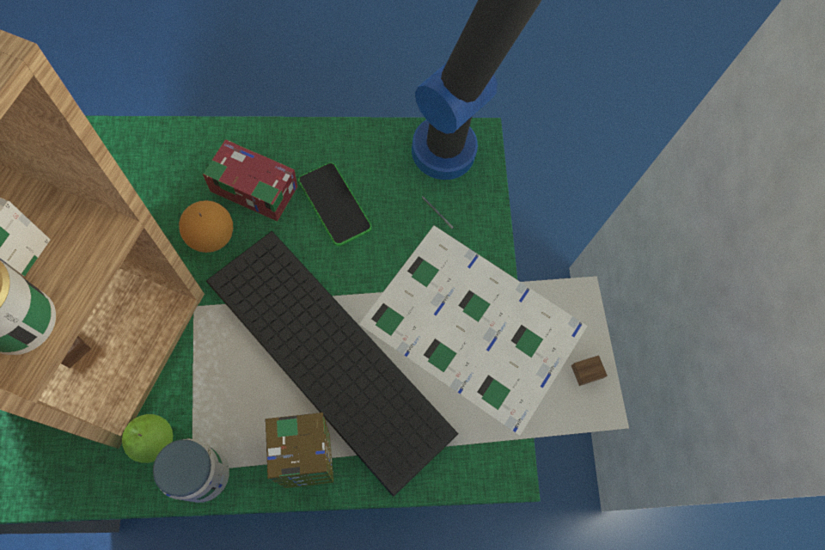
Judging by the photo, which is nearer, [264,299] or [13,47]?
[13,47]

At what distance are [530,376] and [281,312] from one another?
396 mm

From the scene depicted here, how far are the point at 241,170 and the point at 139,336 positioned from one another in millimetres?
297

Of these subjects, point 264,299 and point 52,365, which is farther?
point 264,299

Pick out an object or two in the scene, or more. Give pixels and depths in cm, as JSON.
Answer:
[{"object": "block", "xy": [589, 370], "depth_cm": 102.9}, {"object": "jar", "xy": [191, 471], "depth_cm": 83.6}]

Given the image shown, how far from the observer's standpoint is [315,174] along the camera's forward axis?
3.699ft

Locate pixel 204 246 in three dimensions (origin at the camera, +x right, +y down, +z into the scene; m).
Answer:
(-0.317, -0.044, 1.025)

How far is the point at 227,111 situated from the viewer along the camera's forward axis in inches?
81.56

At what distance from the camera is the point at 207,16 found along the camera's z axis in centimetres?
219.2

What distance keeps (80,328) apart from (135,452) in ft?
0.83

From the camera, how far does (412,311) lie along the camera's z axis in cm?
106.2

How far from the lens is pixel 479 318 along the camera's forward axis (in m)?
1.07

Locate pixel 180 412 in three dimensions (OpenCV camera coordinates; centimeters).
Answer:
(-34.0, 20.2, 98.3)

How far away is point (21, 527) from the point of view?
116.4 centimetres

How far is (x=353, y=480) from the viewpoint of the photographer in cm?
96.6

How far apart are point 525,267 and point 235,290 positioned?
3.606ft

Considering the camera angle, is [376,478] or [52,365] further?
[376,478]

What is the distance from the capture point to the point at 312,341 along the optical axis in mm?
1016
